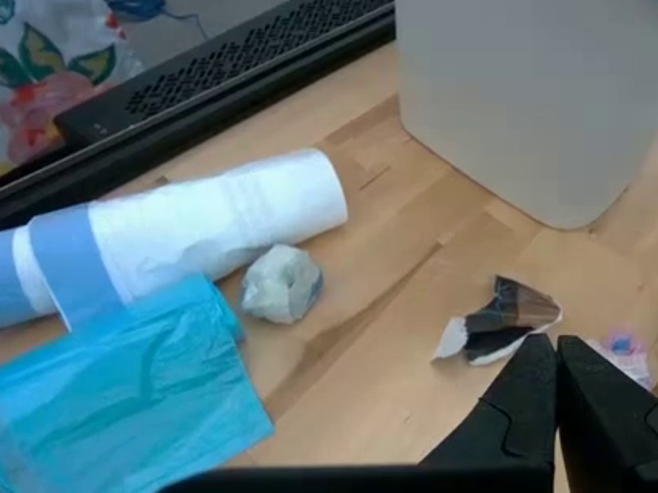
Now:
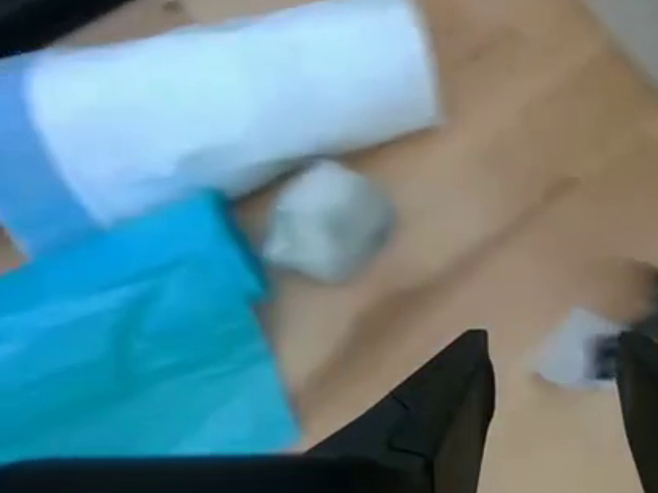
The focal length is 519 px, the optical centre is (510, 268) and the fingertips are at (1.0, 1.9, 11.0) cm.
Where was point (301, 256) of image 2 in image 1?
[267, 300]
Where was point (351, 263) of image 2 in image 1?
[300, 308]
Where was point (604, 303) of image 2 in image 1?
[471, 311]
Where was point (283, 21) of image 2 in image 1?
[248, 169]
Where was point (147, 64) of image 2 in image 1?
[164, 198]
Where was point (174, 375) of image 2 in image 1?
[182, 390]
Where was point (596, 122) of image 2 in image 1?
[450, 210]
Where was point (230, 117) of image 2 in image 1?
[217, 224]
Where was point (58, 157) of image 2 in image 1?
[105, 257]
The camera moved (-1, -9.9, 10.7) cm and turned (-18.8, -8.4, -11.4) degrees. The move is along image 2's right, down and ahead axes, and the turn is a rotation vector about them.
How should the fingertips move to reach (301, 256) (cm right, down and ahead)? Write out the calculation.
Match in image 1: (267, 300)
Lens distortion: small
With the camera's turn undone = (267, 300) rotated by (18.8, 8.4, 11.4) degrees = (361, 88)
Shift in y = 88 - 256 = -168 px
Pixels from centre = 88 - 268 = -180 px
Depth = (focal length * move down - pixels from centre * move ahead) / shift = (519 * (-9.9) - (-180) * 10.7) / (-168) = (-5138.1 - (-1926)) / (-168) = -3212.1 / (-168) = 19.1 cm
Right of the camera = (x - centre x) * depth / focal length = (301 - 510) * 19.1 / 519 = -7.7 cm
Down from the camera = (y - centre y) * depth / focal length = (256 - 268) * 19.1 / 519 = -0.4 cm
Offset = (right, down, depth) - fingertips = (-7.7, -0.4, 19.1) - (1.0, 1.9, 11.0) = (-8.7, -2.3, 8.1) cm
Between the fingers? no
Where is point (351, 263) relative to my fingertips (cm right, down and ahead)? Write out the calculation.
Match in image 1: (300, 308)
Lens distortion: small
With the camera's turn undone = (300, 308) rotated by (18.8, 8.4, 11.4) degrees = (391, 103)
Shift in y = 103 - 263 = -160 px
Pixels from centre = 103 - 268 = -165 px
Depth = (focal length * move down - pixels from centre * move ahead) / shift = (519 * (-9.9) - (-165) * 10.7) / (-160) = (-5138.1 - (-1765.5)) / (-160) = -3372.6 / (-160) = 21.1 cm
Right of the camera = (x - centre x) * depth / focal length = (351 - 510) * 21.1 / 519 = -6.5 cm
Down from the camera = (y - centre y) * depth / focal length = (263 - 268) * 21.1 / 519 = -0.2 cm
Offset = (right, down, depth) - fingertips = (-6.5, -0.2, 21.1) - (1.0, 1.9, 11.0) = (-7.5, -2.1, 10.1) cm
Between the fingers? no
